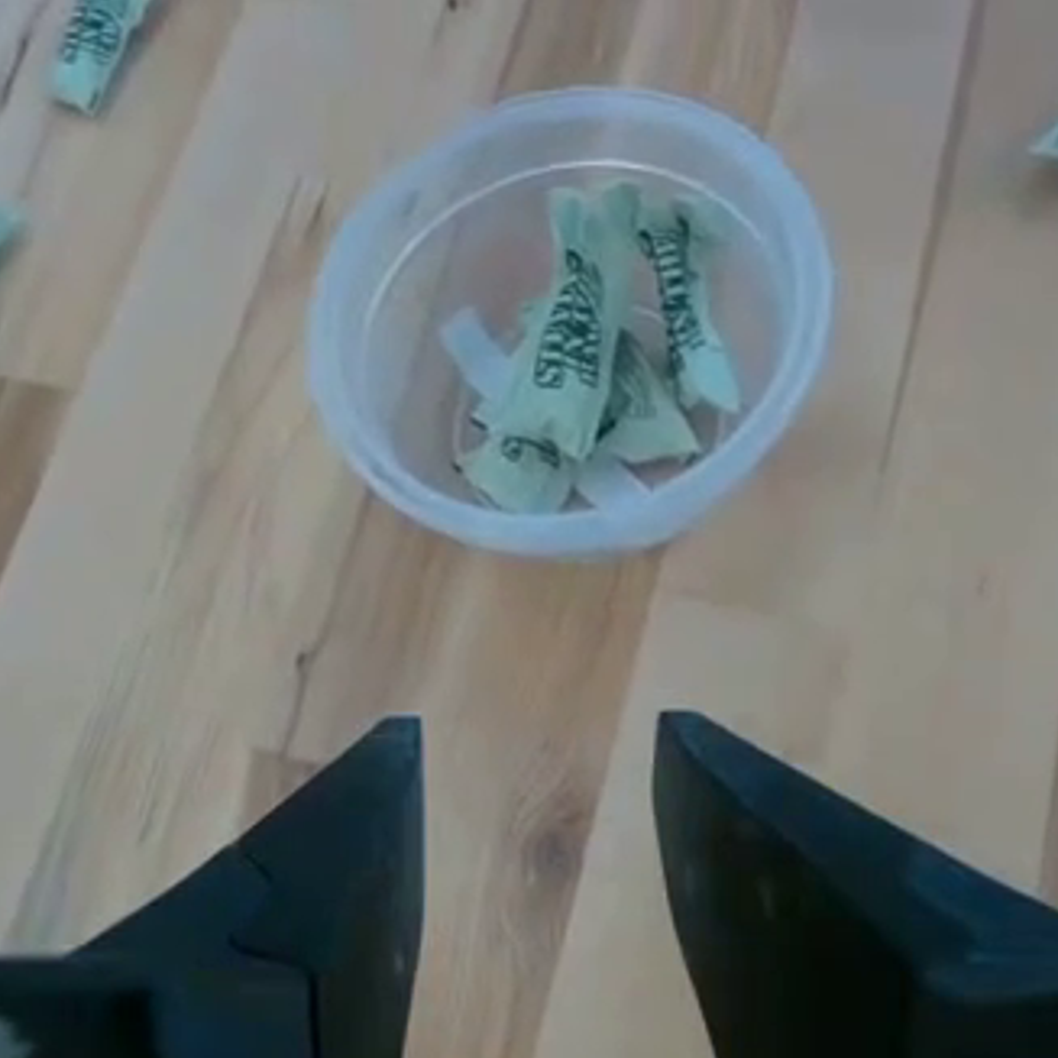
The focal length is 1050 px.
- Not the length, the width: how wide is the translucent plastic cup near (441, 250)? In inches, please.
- 4.1 inches
